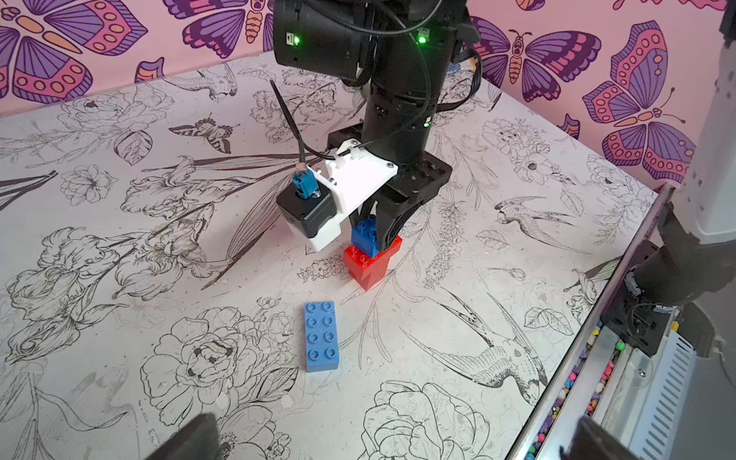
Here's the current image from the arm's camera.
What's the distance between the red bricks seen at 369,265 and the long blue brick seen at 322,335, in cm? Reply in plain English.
Straight-line distance, the red bricks seen at 369,265 to the long blue brick seen at 322,335: 8 centimetres.

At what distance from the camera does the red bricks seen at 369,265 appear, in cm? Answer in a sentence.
In this image, the depth of the red bricks seen at 369,265 is roughly 38 centimetres.

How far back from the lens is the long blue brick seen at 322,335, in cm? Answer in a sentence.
Seen from the camera, the long blue brick seen at 322,335 lies at a depth of 36 centimetres.

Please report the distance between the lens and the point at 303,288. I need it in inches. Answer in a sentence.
Relative to the camera, the point at 303,288 sits at a depth of 16 inches.

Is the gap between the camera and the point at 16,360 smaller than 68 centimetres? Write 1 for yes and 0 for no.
1

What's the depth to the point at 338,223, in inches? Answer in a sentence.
The camera sees the point at 338,223 at a depth of 11 inches.

